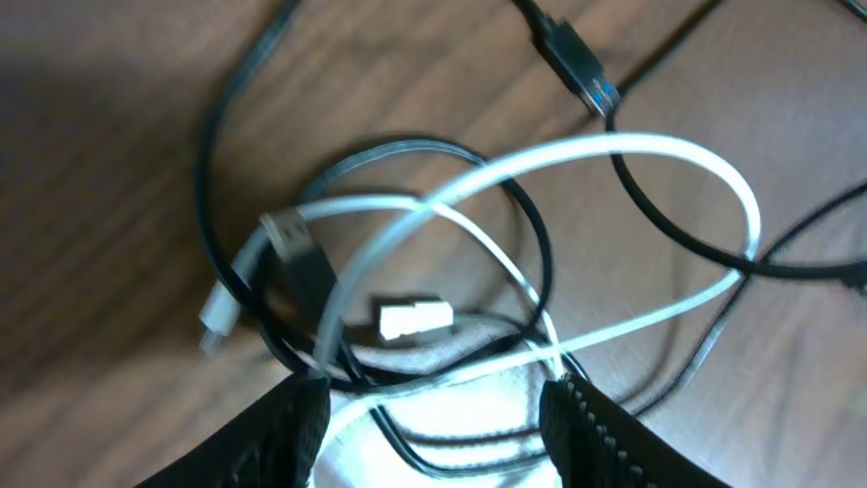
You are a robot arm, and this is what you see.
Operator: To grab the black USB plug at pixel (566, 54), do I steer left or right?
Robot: right
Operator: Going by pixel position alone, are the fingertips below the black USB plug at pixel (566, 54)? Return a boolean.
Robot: true
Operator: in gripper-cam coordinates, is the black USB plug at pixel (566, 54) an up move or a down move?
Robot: up
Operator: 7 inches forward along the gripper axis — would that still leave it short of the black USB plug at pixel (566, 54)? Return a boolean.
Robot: false
